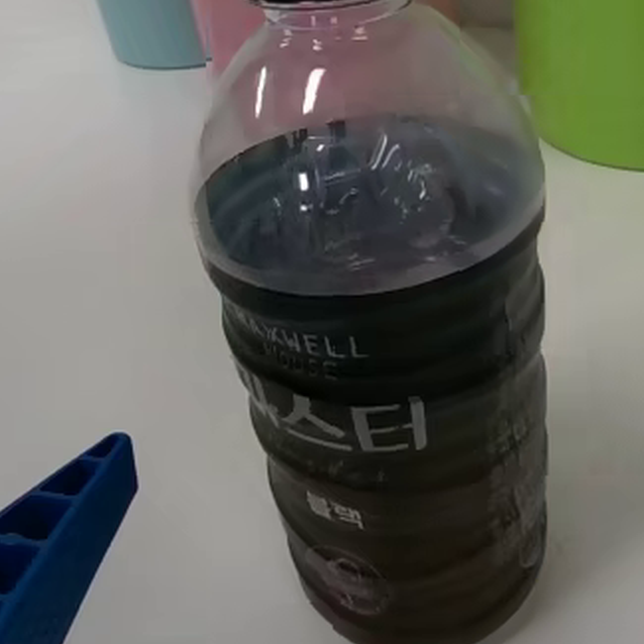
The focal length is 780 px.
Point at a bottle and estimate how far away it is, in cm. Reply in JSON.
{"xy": [367, 214], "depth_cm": 12.5}
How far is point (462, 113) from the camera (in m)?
0.132
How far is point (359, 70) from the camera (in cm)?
12.6
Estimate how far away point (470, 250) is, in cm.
13.1
